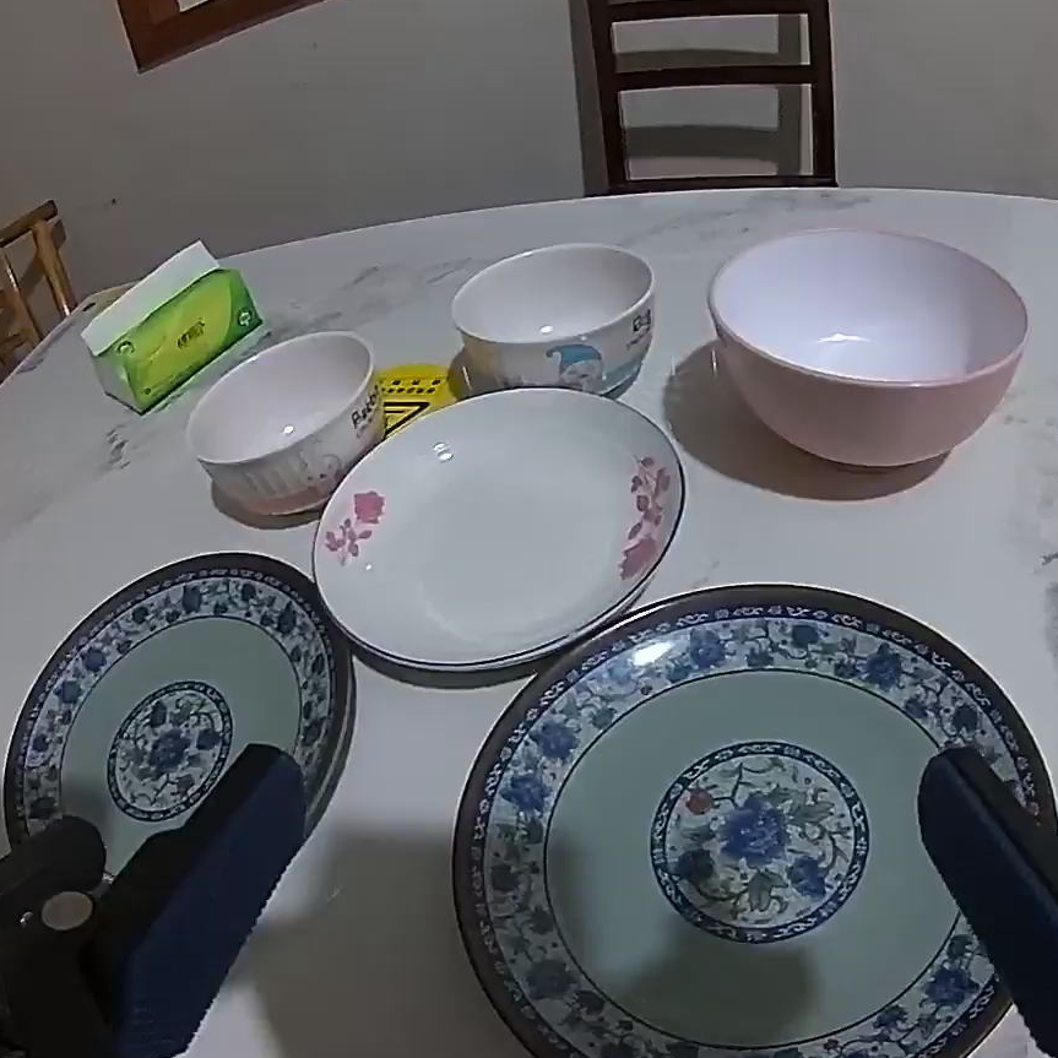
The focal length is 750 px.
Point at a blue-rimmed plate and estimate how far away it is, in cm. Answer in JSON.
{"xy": [706, 910], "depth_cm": 21.7}
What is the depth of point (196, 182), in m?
1.176
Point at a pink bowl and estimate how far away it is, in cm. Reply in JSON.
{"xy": [863, 345], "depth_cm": 39.6}
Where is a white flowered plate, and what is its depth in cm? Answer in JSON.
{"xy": [509, 522], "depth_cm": 36.3}
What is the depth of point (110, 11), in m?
0.913
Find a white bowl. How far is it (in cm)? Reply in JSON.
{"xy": [325, 373], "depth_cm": 41.6}
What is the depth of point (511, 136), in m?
1.130
